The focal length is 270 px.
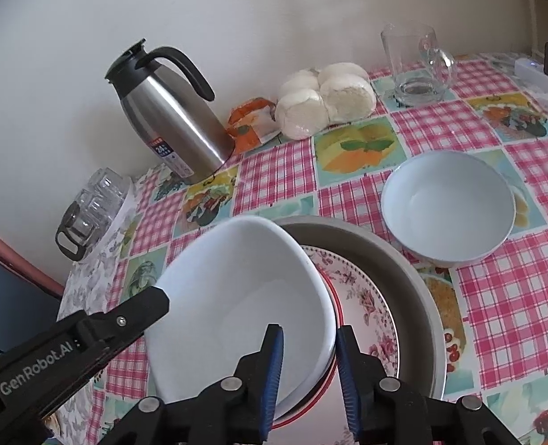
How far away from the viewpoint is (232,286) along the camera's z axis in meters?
0.168

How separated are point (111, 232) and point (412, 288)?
2.133ft

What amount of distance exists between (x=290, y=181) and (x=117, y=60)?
351 millimetres

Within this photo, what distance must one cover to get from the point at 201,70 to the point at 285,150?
30.3 cm

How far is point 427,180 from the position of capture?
22.5cm

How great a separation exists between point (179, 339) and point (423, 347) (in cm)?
15.1

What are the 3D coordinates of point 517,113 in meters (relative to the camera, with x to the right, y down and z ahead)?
(0.334, -0.176, 0.253)

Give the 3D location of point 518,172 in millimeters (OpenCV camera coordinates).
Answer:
(267, -69, 212)

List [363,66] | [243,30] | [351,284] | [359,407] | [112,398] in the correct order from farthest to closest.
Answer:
[363,66] > [243,30] > [112,398] > [351,284] > [359,407]

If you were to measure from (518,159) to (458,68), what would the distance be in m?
0.263

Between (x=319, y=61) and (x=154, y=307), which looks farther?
(x=319, y=61)

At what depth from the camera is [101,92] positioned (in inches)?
20.78

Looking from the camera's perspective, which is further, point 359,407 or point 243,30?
point 243,30

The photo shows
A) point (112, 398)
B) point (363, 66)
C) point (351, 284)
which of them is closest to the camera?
point (351, 284)

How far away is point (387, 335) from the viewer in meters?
0.155

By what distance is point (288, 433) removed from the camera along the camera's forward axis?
6.17 inches

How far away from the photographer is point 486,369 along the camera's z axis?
0.139m

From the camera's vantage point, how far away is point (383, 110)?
0.375m

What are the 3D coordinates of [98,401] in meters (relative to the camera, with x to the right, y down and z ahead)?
(-0.307, 0.278, 0.313)

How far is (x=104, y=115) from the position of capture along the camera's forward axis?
57.9 centimetres

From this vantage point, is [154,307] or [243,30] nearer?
[154,307]

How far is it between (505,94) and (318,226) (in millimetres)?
391

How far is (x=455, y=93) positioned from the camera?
332 millimetres
